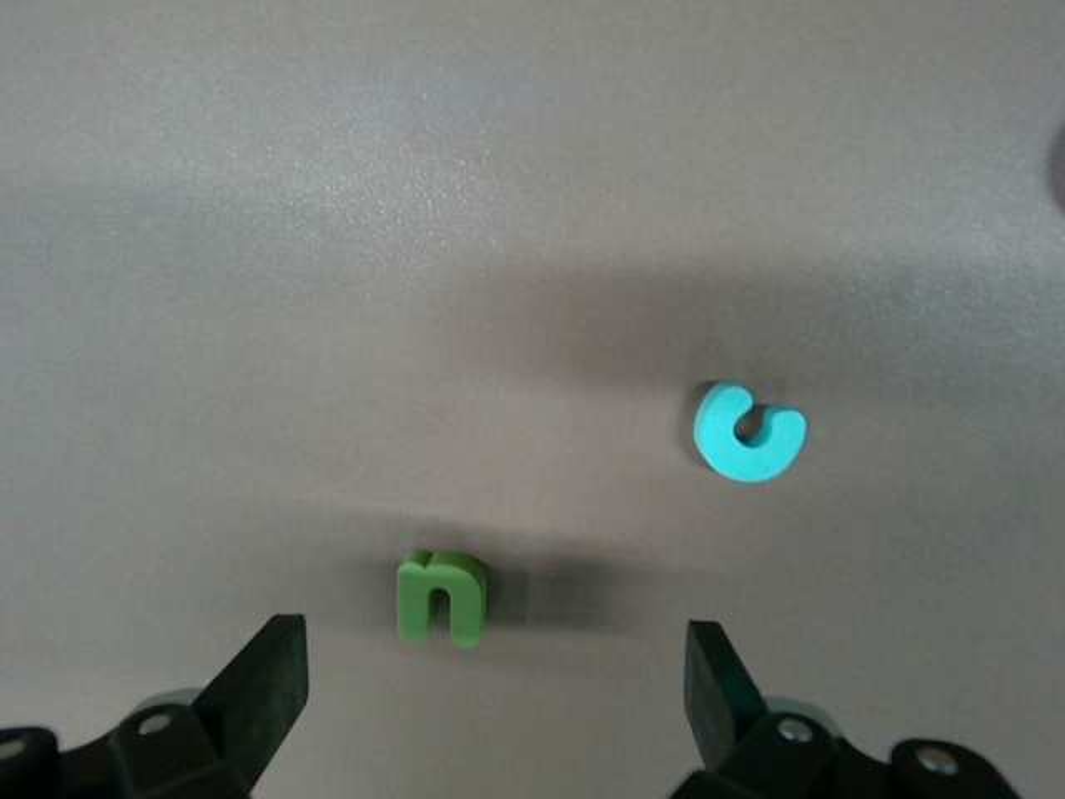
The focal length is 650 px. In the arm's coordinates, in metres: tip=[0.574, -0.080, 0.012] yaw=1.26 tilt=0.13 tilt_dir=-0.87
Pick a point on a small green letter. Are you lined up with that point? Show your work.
Small green letter: pixel (426, 573)
Where the gripper would land: (505, 614)
Error right in the picture ≈ -0.020 m
Error up in the picture ≈ 0.017 m
Picture right, in the arm's axes = (cos(yaw), sin(yaw)) = (cos(1.26), sin(1.26)) = (0.306, 0.952)
Picture up, in the arm's axes = (-sin(yaw), cos(yaw)) = (-0.952, 0.306)
Move = error right · picture right + error up · picture up = -0.020 · (0.306, 0.952) + 0.017 · (-0.952, 0.306) = (-0.022, -0.014) m
New position = tip + move = (0.574, -0.080) + (-0.022, -0.014) = (0.552, -0.094) m
Length of the move = √((-0.022)² + (-0.014)²) = 0.026 m
Lined up (within 0.02 m)? 0.026 ≥ 0.02, so no
